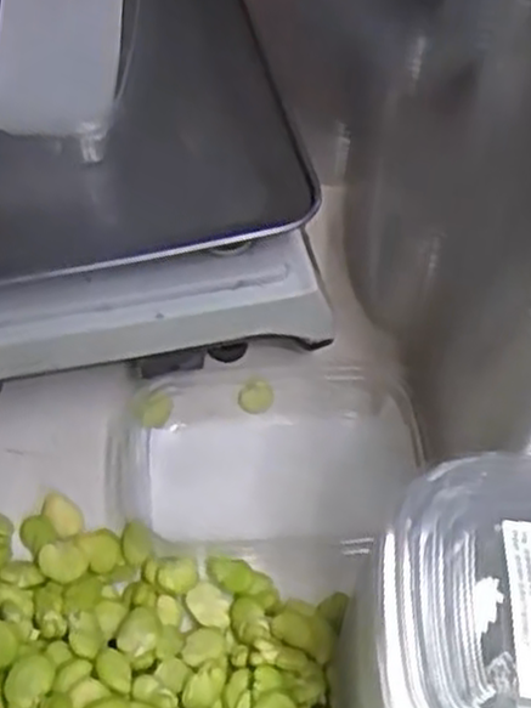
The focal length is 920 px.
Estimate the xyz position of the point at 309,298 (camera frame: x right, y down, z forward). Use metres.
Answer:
(0.023, -0.029, 0.489)

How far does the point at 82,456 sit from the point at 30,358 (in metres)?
0.073

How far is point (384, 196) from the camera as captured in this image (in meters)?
0.531

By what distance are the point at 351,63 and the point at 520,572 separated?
1.128ft

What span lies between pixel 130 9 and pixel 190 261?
0.562ft

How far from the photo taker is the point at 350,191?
2.077 ft

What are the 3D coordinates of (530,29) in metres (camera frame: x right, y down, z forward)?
(0.123, -0.152, 0.446)

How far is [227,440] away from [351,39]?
0.805 feet

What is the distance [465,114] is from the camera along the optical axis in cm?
51.9

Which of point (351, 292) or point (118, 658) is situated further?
point (351, 292)

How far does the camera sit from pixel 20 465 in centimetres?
51.2

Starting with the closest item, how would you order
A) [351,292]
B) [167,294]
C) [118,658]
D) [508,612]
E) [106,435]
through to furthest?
[508,612], [118,658], [167,294], [106,435], [351,292]

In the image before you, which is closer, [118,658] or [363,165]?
[118,658]

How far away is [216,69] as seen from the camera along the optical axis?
1.728 feet

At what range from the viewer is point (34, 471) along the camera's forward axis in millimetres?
509

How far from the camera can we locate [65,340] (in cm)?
46.7

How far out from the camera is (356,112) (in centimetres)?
58.0

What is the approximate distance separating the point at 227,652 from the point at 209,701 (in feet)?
0.091

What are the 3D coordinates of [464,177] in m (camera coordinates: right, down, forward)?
(0.115, -0.102, 0.548)

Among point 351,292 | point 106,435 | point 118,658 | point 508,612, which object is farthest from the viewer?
point 351,292

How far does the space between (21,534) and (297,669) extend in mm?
164

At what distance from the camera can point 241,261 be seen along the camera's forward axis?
48.4 centimetres

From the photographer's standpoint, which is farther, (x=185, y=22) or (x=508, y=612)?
(x=185, y=22)
